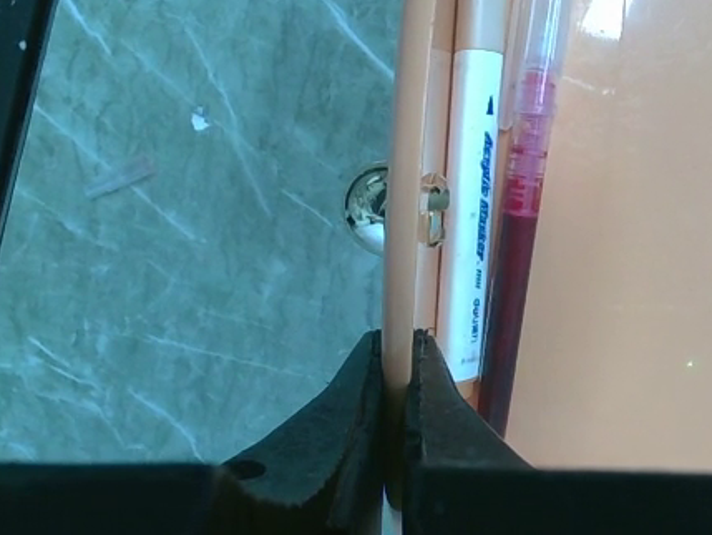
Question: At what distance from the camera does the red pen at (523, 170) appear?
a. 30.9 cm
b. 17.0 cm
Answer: b

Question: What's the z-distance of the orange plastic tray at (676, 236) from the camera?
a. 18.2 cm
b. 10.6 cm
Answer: a

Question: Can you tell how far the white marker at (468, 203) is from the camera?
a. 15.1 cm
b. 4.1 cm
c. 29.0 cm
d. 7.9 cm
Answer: a

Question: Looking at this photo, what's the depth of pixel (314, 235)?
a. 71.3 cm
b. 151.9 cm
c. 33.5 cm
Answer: c

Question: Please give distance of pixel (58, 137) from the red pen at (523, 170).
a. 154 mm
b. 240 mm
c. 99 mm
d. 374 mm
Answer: b

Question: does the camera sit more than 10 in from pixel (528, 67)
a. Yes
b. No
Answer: b

